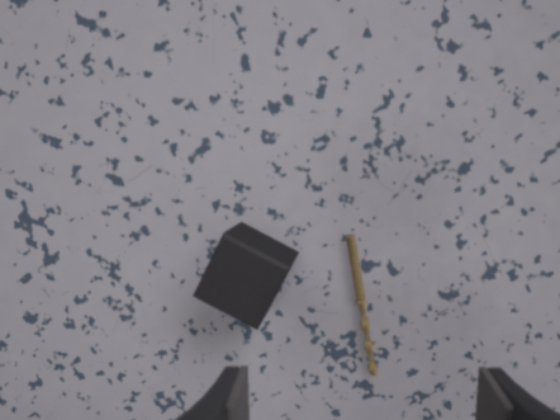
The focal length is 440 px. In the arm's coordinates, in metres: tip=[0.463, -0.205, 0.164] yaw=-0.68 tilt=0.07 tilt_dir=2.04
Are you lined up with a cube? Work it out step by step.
Cube: at (245, 274)
Spot straight below the gripper: (360, 293)
Offset right in the image ≈ -0.049 m
Offset up in the image ≈ 0.016 m
Image right, in the arm's axes = (cos(yaw), sin(yaw)) = (cos(-0.68), sin(-0.68)) = (0.778, -0.629)
Image up, in the arm's axes = (-sin(yaw), cos(yaw)) = (0.629, 0.778)
Move = offset right × image right + offset up × image up = -0.049 × (0.778, -0.629) + 0.016 × (0.629, 0.778) = (-0.028, 0.043) m
New position = tip + move = (0.463, -0.205) + (-0.028, 0.043) = (0.435, -0.162) m
Length of the move = √((-0.028)² + 0.043²) = 0.051 m
Lined up (within 0.02 m)? 0.051 ≥ 0.02, so no
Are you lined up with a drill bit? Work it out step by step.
Drill bit: at (360, 300)
Spot straight below the gripper: (360, 293)
Offset right in the image ≈ 0.000 m
Offset up in the image ≈ -0.003 m
Image right, in the arm's axes = (cos(yaw), sin(yaw)) = (cos(-0.68), sin(-0.68)) = (0.778, -0.629)
Image up, in the arm's axes = (-sin(yaw), cos(yaw)) = (0.629, 0.778)
Move = offset right × image right + offset up × image up = 0.000 × (0.778, -0.629) + (-0.003) × (0.629, 0.778) = (-0.002, -0.002) m
New position = tip + move = (0.463, -0.205) + (-0.002, -0.002) = (0.461, -0.207) m
Length of the move = √((-0.002)² + (-0.002)²) = 0.003 m
Lined up (within 0.02 m)? 0.003 < 0.02, so yes
